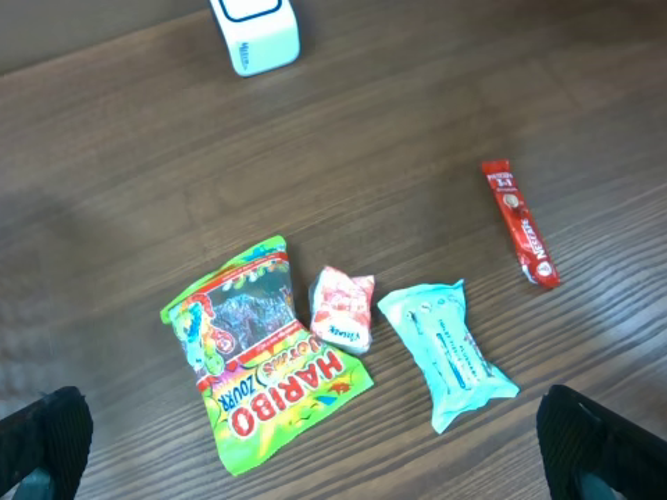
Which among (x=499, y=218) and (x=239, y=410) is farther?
(x=499, y=218)

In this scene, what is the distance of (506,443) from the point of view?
0.391 metres

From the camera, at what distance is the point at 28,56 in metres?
0.574

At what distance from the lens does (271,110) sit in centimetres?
54.9

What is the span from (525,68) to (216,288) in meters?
0.474

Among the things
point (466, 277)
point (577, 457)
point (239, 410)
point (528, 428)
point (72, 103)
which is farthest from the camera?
point (72, 103)

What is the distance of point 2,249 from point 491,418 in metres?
0.519

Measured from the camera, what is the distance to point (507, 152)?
52.3 centimetres

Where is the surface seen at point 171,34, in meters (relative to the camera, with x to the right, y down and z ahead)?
(-0.222, -0.295, 0.605)

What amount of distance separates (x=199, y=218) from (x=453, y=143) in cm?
30.1

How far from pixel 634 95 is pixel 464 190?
0.265m

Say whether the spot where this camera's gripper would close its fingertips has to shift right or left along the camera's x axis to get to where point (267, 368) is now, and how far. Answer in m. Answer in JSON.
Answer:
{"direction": "left", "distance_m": 0.052}

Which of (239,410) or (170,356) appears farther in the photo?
(170,356)

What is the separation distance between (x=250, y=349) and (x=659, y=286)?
0.402m

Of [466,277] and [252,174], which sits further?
[252,174]

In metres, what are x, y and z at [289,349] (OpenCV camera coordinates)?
(-0.038, 0.085, 0.387)

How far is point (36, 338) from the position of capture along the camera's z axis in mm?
425

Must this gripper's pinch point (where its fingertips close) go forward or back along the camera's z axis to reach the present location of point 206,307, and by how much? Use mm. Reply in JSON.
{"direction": "forward", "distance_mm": 303}

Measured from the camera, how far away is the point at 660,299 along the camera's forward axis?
0.449 m

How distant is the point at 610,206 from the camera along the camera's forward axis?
0.493 m

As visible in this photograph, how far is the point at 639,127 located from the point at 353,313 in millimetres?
420

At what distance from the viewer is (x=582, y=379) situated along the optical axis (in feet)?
1.361

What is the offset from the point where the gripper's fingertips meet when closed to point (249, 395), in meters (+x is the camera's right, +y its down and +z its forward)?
(-0.066, 0.088, 0.281)

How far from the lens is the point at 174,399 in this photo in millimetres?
402

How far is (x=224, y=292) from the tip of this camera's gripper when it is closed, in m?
0.322

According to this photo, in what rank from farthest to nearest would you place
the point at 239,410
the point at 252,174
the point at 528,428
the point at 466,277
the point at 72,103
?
the point at 72,103 → the point at 252,174 → the point at 466,277 → the point at 528,428 → the point at 239,410

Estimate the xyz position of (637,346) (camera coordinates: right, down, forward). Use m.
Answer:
(0.283, 0.090, 0.428)
